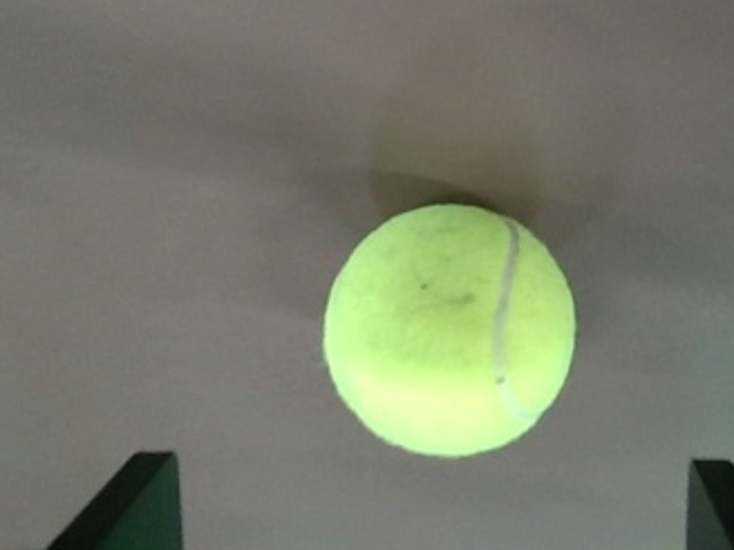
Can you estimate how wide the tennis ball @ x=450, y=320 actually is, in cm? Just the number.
6.3

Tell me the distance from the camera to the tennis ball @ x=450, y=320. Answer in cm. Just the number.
20.6

